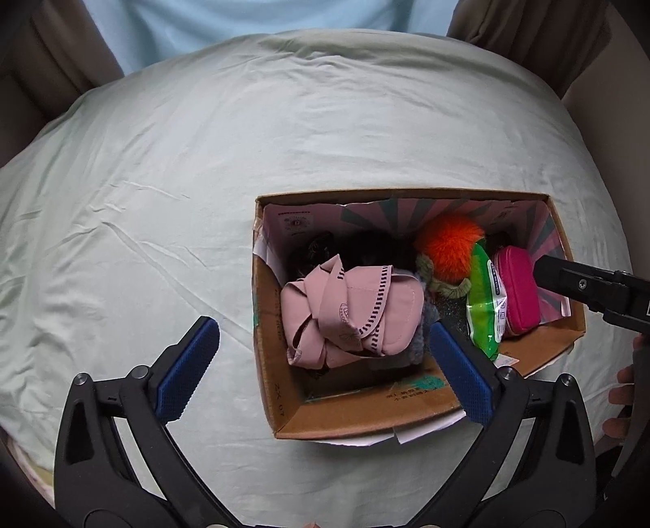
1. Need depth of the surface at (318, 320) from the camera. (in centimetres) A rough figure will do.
17 centimetres
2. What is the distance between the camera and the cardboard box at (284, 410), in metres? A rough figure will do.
0.14 metres
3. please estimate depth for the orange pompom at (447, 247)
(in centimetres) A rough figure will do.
20 centimetres
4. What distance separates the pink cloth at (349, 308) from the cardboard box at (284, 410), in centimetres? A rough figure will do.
9 centimetres
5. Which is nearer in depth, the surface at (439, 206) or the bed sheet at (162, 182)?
the surface at (439, 206)
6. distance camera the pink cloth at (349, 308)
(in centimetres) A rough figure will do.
17 centimetres
